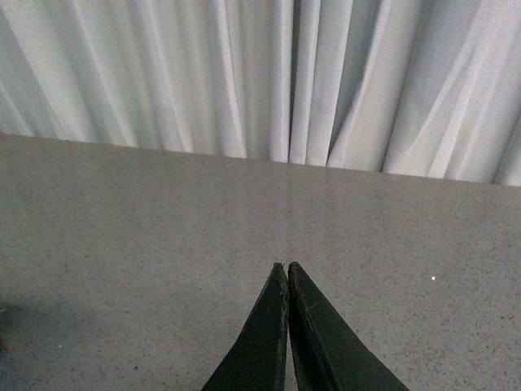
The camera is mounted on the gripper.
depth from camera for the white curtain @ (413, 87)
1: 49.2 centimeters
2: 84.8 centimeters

1

